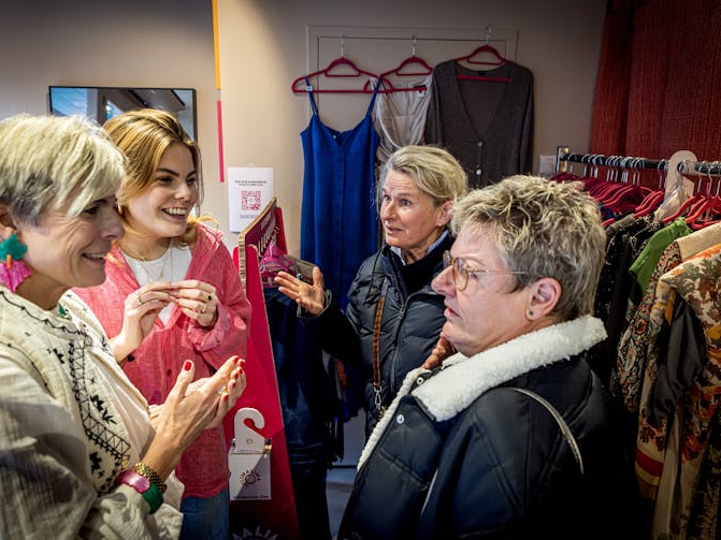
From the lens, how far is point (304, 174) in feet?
10.3

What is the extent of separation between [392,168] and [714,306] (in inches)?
43.2

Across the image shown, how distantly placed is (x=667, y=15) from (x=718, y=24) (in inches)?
15.8

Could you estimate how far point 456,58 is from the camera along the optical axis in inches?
123

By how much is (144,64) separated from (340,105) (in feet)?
5.96

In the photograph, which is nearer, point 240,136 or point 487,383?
point 487,383

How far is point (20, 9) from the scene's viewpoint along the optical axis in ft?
12.3

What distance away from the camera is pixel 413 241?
1.81 meters

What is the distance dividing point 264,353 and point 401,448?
977 mm

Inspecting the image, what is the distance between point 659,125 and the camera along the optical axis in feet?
8.55

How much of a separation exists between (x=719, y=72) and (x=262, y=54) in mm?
2299

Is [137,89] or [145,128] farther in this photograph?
[137,89]

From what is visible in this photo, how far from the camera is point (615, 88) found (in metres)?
3.04

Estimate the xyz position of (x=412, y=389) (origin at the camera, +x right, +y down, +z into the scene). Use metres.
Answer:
(0.12, 0.29, 1.22)

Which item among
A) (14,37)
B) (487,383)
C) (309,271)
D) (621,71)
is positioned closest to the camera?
(487,383)

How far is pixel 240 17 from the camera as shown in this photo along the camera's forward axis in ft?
9.68

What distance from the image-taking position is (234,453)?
80.0 inches

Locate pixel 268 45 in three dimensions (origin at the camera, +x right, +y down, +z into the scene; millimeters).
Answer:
(-556, -1345, 3029)

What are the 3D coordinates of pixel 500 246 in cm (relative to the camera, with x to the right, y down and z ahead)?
(29, -5, 107)

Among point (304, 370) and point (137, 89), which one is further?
point (137, 89)

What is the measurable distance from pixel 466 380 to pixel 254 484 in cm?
143

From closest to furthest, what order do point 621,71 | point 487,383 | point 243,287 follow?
1. point 487,383
2. point 243,287
3. point 621,71

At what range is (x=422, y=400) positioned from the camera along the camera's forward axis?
105cm
